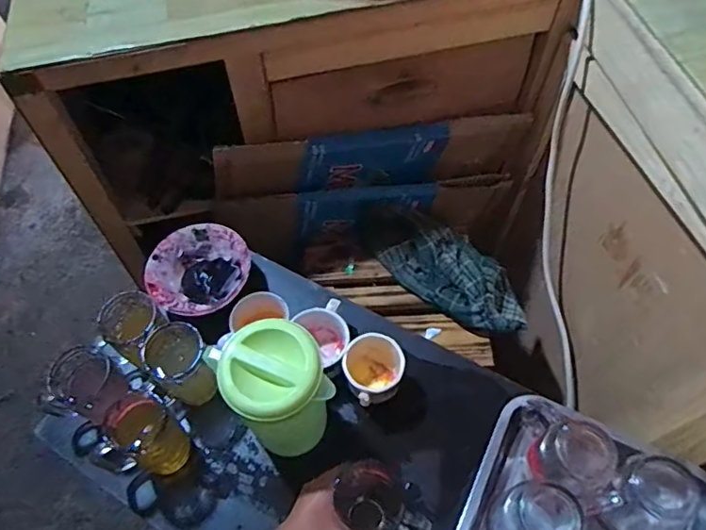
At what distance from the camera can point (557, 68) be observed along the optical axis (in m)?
0.879

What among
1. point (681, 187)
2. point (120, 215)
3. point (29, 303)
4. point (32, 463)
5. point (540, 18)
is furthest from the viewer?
point (29, 303)

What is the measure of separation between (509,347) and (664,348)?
15.82 inches

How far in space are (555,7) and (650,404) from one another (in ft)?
1.923

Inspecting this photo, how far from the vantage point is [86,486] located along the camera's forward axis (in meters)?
1.440

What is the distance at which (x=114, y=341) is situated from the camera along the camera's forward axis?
70.1 centimetres

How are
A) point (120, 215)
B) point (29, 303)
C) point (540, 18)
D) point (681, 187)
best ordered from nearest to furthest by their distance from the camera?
point (681, 187), point (540, 18), point (120, 215), point (29, 303)

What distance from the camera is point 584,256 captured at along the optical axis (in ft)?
2.999

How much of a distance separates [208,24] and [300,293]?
1.323 feet

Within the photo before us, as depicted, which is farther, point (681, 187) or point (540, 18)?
point (540, 18)

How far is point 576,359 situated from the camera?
3.278ft

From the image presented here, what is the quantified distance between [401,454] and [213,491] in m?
0.250

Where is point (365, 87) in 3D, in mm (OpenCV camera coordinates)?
(18, -281, 864)

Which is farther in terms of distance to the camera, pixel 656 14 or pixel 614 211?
pixel 614 211

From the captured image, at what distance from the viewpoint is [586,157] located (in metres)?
0.865

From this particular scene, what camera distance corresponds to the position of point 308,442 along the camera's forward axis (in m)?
0.715

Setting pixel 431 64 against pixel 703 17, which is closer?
pixel 703 17

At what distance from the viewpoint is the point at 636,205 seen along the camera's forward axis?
2.574ft

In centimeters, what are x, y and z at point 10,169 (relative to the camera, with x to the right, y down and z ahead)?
(-146.4, -40.9, 223.0)

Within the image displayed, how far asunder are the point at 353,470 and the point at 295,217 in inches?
18.97

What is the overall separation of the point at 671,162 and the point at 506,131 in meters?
0.293

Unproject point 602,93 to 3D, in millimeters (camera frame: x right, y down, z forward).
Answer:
(341, -235, 774)

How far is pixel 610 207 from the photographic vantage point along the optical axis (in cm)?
83.9
